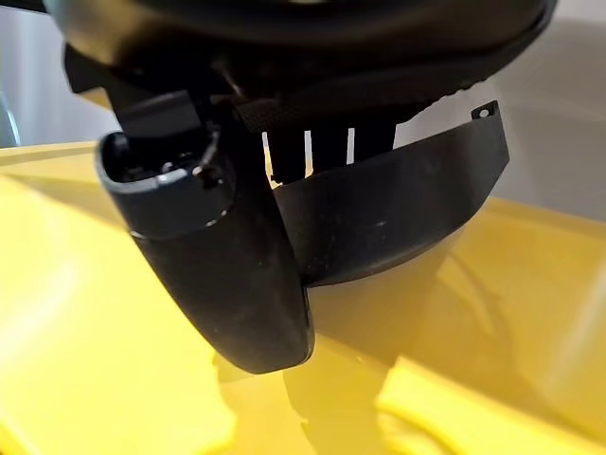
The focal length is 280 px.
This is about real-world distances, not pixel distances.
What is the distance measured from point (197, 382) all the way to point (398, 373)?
0.080 meters

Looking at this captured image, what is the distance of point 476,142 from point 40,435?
173 mm

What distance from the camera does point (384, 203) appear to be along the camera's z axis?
7.7cm

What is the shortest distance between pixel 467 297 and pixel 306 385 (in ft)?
0.367

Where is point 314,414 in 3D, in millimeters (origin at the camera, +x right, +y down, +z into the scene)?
(4, 62, 99)

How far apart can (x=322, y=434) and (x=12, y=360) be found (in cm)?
16.8

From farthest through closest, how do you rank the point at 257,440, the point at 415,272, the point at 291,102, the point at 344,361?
1. the point at 415,272
2. the point at 344,361
3. the point at 257,440
4. the point at 291,102

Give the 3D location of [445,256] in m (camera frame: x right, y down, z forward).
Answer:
(0.097, 0.013, 0.194)

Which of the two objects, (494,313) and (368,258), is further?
(494,313)

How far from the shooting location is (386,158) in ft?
0.256

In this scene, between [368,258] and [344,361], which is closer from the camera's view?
[368,258]

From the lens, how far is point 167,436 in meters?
0.079

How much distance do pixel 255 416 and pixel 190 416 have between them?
0.067ft

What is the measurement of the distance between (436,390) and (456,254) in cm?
11.0

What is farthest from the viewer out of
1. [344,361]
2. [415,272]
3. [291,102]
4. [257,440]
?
[415,272]

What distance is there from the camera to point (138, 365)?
130 millimetres

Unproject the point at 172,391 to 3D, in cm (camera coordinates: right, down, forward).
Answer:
(-4.5, 5.3, 9.9)

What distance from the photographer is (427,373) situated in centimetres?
12.2

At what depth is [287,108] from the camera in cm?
6.4

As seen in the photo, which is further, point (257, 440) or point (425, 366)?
point (425, 366)

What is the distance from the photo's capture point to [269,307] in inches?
2.70

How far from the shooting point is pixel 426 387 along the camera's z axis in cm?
11.7

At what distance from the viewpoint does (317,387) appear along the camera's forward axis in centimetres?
11.2
